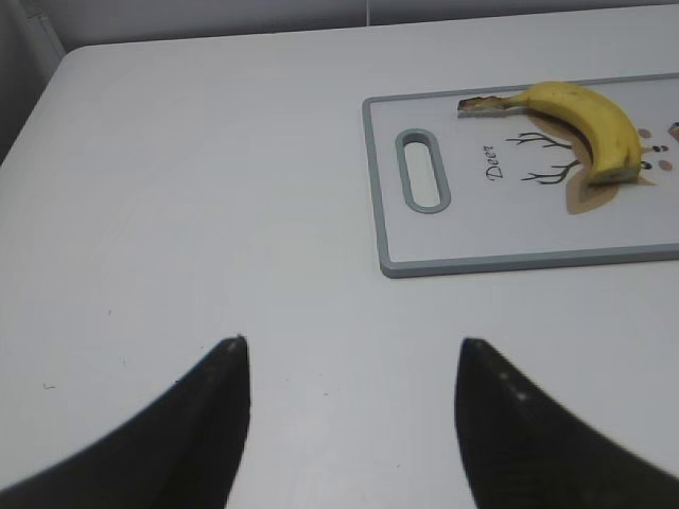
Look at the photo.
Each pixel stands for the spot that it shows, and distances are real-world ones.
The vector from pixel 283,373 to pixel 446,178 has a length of two hundred twenty-five millimetres.
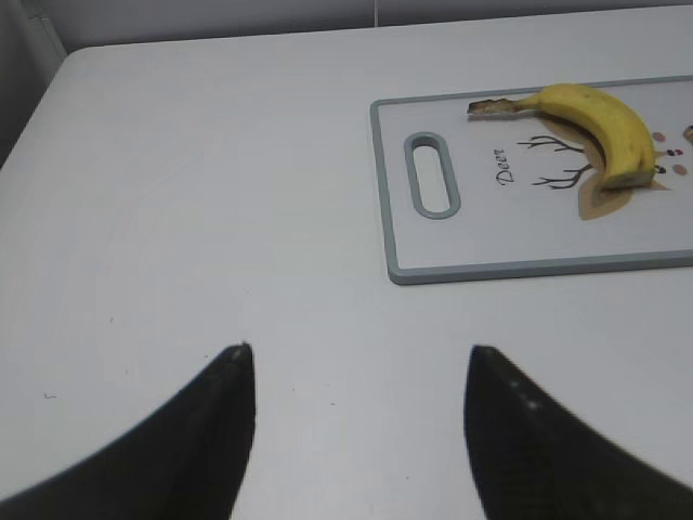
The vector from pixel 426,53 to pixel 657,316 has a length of three hundred seventy-seven millimetres.
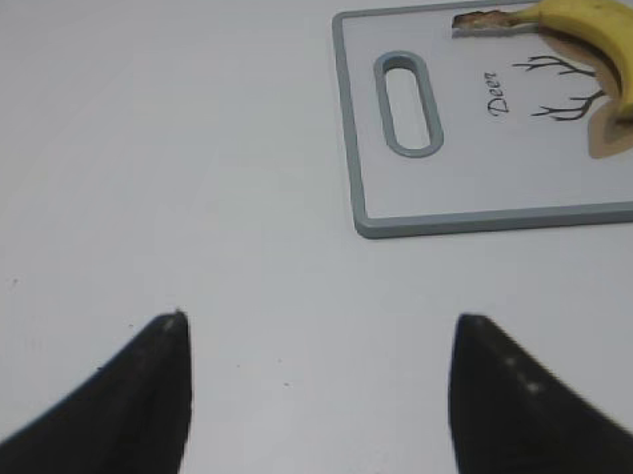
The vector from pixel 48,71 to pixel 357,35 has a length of two hundred fifty-four millimetres.
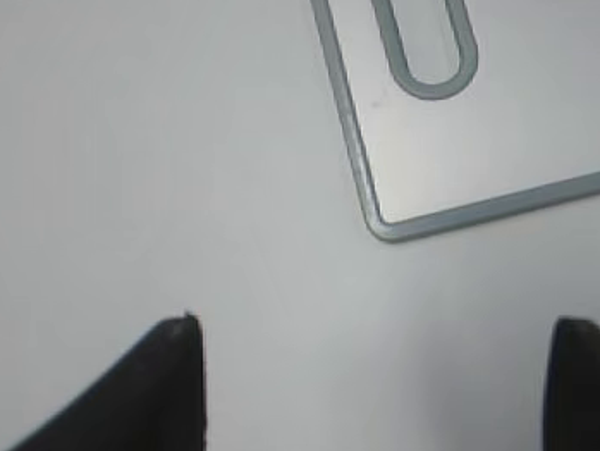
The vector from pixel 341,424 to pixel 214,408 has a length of fifty-six millimetres.
